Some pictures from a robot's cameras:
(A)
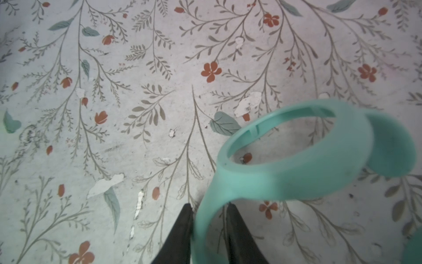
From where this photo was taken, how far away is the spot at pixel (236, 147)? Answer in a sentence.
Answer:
The spot at pixel (236, 147) has a depth from the camera of 0.110 m.
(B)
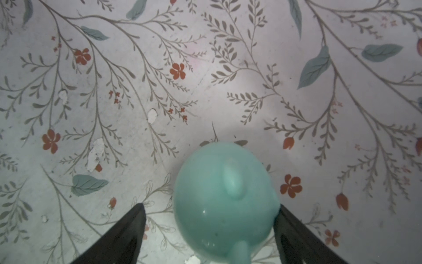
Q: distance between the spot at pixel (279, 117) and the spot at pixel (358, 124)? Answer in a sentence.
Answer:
In the real scene, the spot at pixel (279, 117) and the spot at pixel (358, 124) are separated by 0.061 m, point to point.
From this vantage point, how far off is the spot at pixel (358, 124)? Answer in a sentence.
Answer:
The camera's distance to the spot at pixel (358, 124) comes out to 0.117 m.
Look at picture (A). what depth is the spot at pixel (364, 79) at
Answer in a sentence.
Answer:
The distance from the camera to the spot at pixel (364, 79) is 0.117 m.
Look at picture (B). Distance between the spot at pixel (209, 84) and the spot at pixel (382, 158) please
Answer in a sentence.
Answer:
distance from the spot at pixel (209, 84) to the spot at pixel (382, 158) is roughly 0.146 m
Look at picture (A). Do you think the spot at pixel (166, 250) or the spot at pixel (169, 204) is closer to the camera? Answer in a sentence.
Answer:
Of the spot at pixel (166, 250) and the spot at pixel (169, 204), nearest the camera position is the spot at pixel (166, 250).
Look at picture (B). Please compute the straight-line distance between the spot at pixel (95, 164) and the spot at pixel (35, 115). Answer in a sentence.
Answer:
A string stretched from the spot at pixel (95, 164) to the spot at pixel (35, 115) would measure 0.072 m.
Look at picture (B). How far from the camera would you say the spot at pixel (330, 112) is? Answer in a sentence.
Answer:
The distance from the camera to the spot at pixel (330, 112) is 0.119 m.
